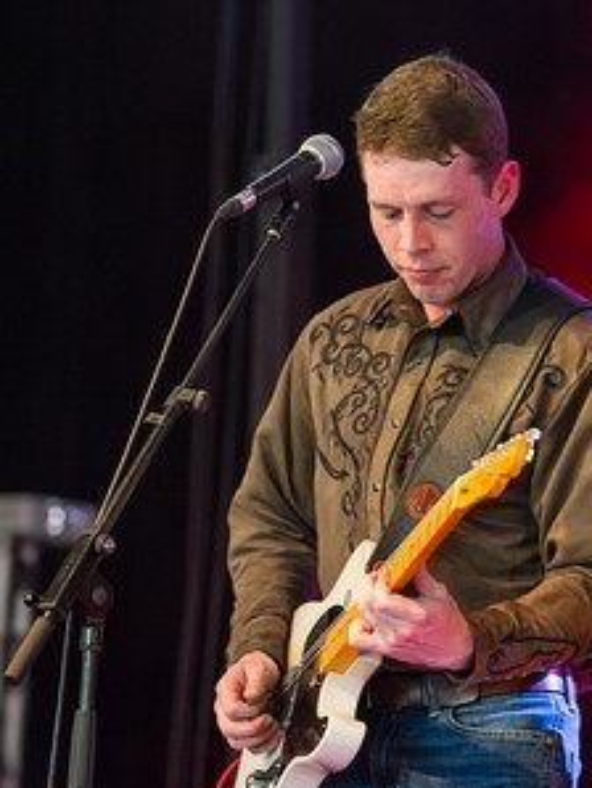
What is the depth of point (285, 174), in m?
7.652
